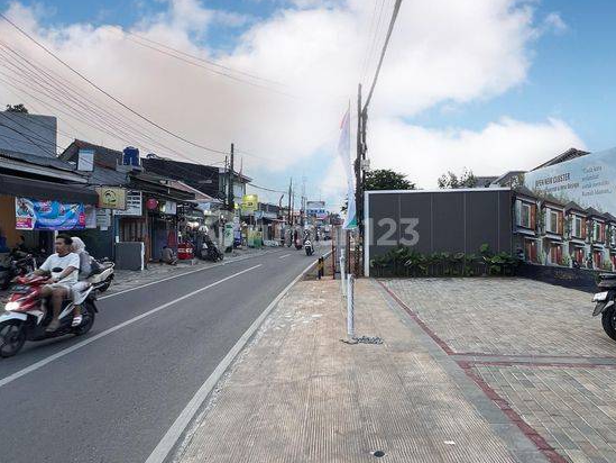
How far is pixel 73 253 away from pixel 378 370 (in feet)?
17.1

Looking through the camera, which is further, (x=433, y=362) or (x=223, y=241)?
(x=223, y=241)

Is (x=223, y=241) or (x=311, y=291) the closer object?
(x=311, y=291)

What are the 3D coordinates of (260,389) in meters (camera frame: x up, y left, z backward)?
(-1.67, 0.50, -5.46)

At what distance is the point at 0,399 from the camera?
5.26 m

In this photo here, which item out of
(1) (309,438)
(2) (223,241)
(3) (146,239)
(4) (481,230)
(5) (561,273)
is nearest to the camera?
(1) (309,438)

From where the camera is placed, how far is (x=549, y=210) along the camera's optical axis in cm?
1539

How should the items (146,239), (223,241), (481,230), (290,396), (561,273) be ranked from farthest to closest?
1. (223,241)
2. (146,239)
3. (481,230)
4. (561,273)
5. (290,396)

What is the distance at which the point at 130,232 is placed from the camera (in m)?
25.8

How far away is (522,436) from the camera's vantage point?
411cm

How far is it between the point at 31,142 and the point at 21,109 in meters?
18.9

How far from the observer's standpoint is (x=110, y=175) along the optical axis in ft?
89.9

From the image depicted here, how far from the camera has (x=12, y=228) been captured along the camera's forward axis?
17296 mm

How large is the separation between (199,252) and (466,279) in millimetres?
18183

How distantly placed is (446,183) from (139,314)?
1493 inches

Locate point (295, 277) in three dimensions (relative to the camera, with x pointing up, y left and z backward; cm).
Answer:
(-172, 46, -1949)

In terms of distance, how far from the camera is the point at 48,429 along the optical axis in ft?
14.6

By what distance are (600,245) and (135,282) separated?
13.9 m

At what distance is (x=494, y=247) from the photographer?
17779 millimetres

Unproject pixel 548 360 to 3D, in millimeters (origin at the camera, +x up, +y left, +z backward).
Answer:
(-1646, -3077, -6586)

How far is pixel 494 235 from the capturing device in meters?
17.8

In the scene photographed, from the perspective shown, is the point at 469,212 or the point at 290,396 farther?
the point at 469,212

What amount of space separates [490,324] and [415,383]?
4.00 m
